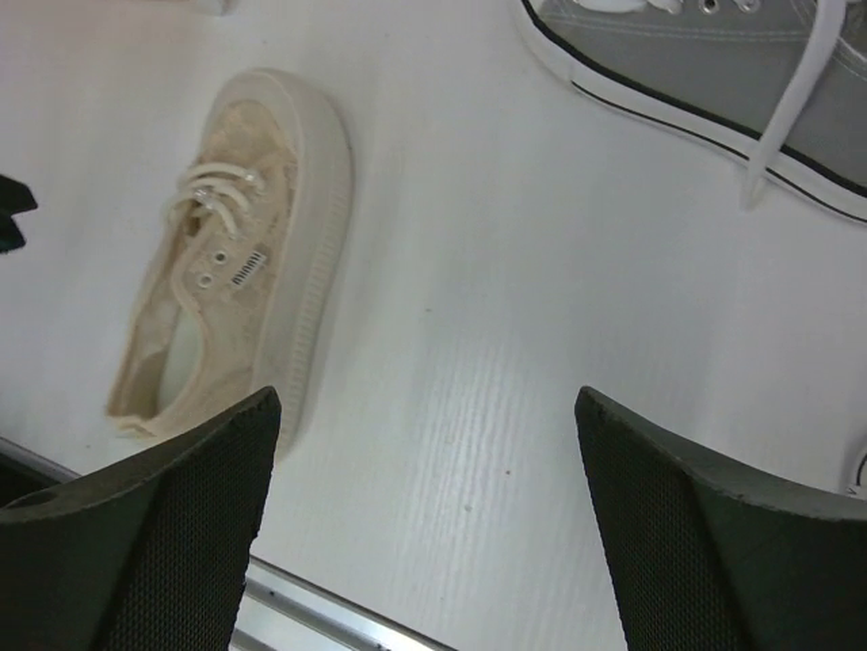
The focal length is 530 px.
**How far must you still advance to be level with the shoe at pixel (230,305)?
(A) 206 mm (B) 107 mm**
B

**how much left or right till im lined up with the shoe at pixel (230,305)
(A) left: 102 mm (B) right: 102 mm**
A

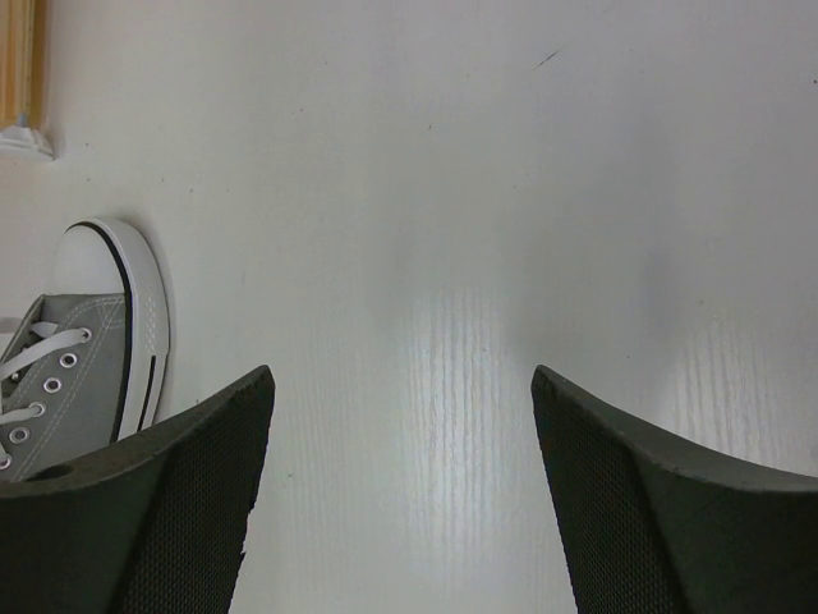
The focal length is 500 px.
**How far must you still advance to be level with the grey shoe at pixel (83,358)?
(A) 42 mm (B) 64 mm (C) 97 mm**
C

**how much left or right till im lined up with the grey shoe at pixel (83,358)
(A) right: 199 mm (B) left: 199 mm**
B

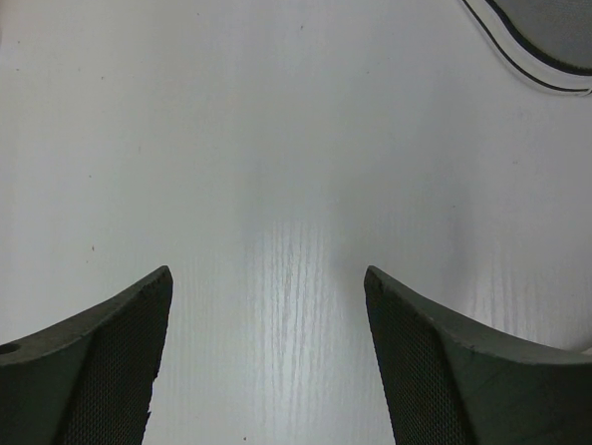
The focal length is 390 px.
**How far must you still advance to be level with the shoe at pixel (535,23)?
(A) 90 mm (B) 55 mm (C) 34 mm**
A

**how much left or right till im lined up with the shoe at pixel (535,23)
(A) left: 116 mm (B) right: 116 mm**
B

